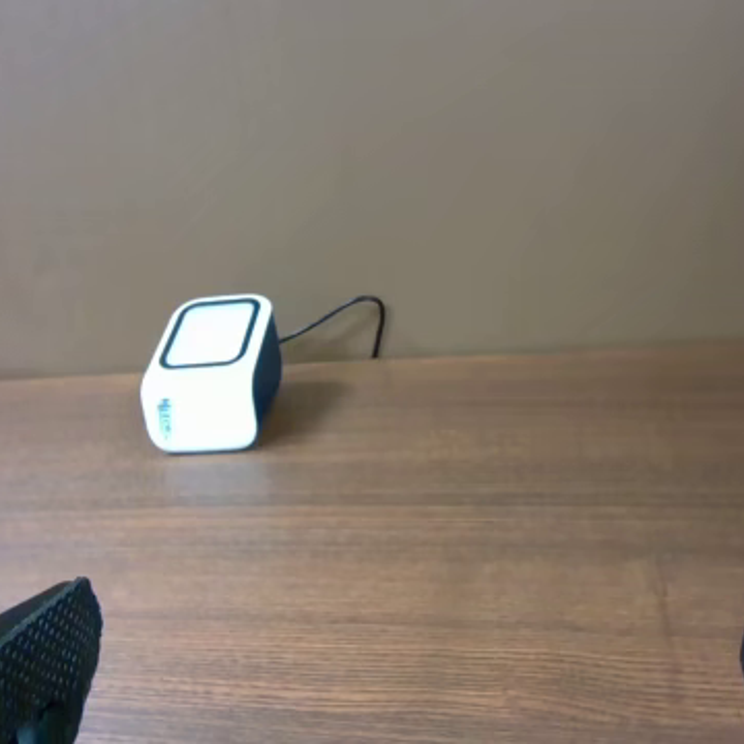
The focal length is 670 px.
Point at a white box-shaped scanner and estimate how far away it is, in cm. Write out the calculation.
Location: (213, 368)
Edge pixels: (145, 374), (280, 374)
Span in pixels = 280 − 145 = 135 px
Real span ≈ 10.4 cm
Depth = focal length × real span / span in pixels = 670 × 10.4 / 135 = 51.6 cm
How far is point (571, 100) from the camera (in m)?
0.527
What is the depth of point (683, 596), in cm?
33.4
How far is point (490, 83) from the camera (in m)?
0.528
